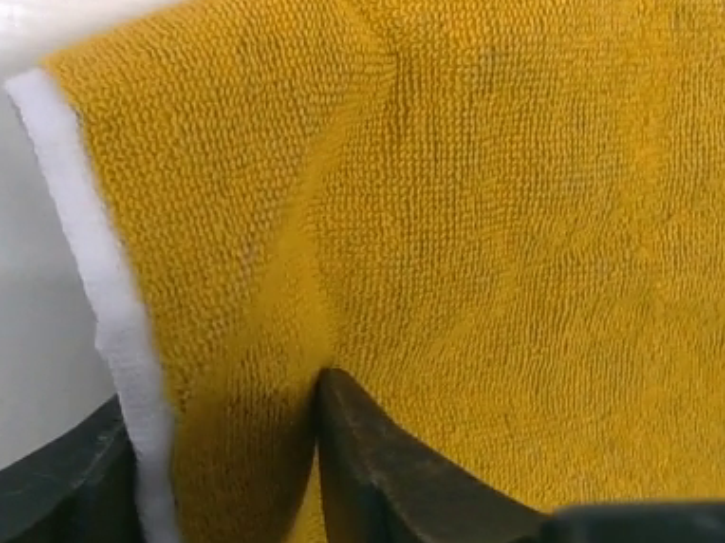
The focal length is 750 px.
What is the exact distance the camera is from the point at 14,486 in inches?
3.17

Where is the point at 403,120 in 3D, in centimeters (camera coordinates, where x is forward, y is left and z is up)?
(14.0, -0.7, 2.8)

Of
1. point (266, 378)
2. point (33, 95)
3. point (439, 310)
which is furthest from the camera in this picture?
point (439, 310)

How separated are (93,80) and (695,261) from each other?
138mm

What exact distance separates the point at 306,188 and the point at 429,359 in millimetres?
48

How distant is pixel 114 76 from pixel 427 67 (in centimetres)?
5.8

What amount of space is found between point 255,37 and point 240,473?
0.07 meters

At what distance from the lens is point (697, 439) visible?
0.618 ft

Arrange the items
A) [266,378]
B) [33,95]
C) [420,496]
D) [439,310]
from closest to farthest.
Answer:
1. [420,496]
2. [33,95]
3. [266,378]
4. [439,310]

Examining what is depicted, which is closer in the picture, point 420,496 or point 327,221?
point 420,496

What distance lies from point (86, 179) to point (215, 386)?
0.04 m

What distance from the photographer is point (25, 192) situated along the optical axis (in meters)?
0.13

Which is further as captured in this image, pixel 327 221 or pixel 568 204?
pixel 568 204

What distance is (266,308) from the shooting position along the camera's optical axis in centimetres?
12.3

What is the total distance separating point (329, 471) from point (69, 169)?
61mm

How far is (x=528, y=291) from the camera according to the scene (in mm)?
162

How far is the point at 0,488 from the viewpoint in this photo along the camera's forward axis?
0.08 meters

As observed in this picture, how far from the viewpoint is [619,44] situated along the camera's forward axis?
0.16 metres

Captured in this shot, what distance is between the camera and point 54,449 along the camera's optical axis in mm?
93

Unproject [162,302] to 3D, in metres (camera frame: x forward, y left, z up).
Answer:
(0.110, 0.030, -0.005)

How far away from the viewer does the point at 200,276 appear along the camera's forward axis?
4.47 inches

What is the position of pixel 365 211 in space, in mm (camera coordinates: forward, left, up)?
(141, 0, 11)

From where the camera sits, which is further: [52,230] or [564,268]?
[564,268]
